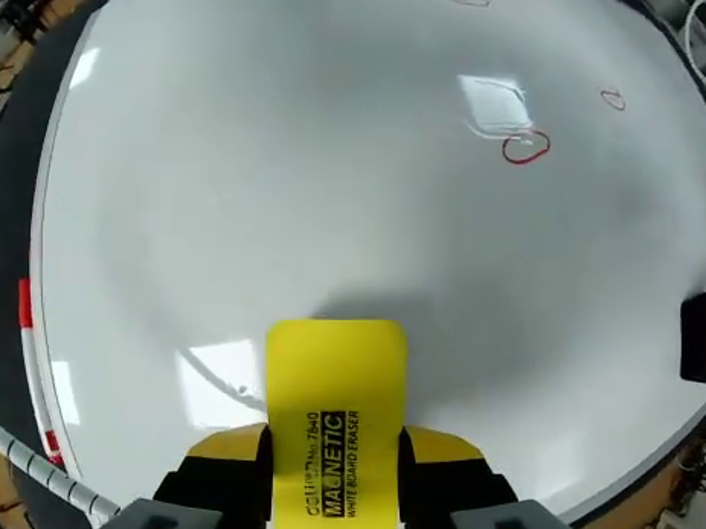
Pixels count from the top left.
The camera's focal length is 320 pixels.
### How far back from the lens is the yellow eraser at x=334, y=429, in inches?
Estimated at 3.5 in.

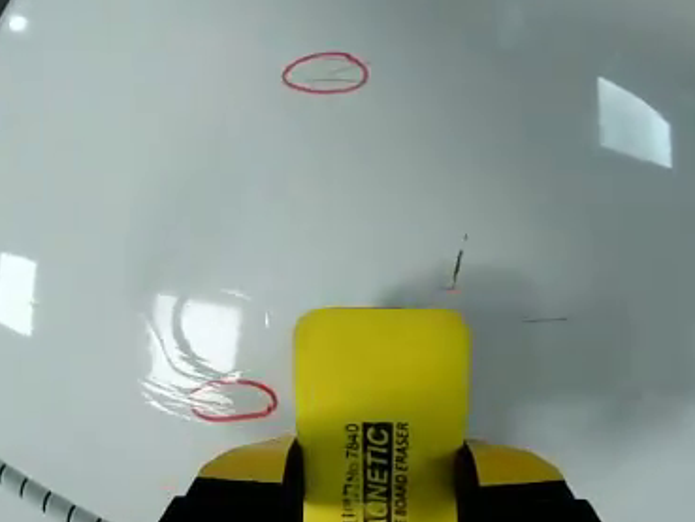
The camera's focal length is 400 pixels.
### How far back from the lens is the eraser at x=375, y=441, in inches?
Estimated at 3.6 in.

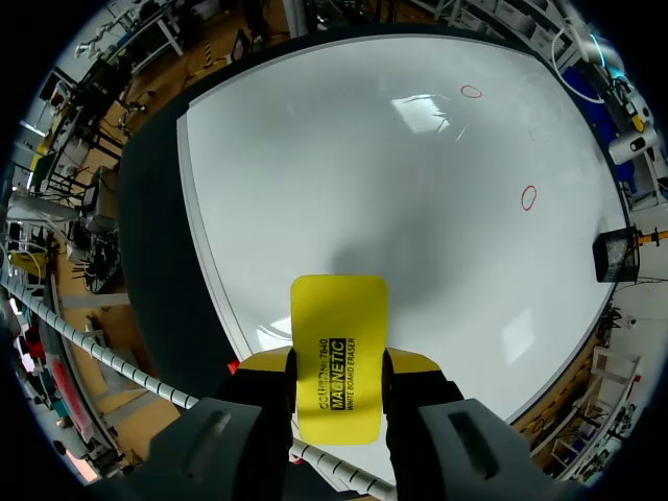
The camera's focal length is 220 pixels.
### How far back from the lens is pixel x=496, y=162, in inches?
Estimated at 7.3 in.

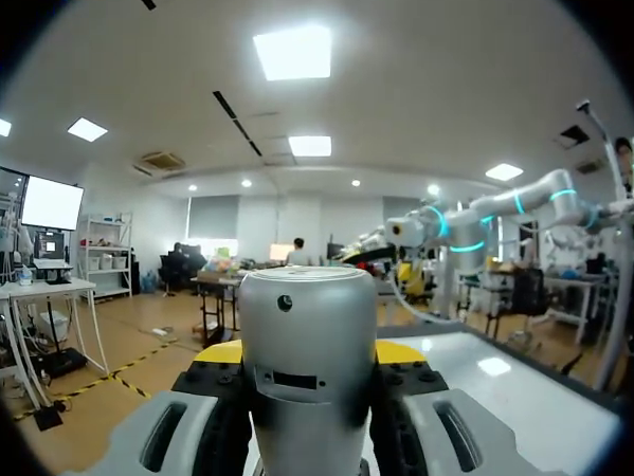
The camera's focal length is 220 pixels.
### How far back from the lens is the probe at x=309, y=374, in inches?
Estimated at 2.6 in.

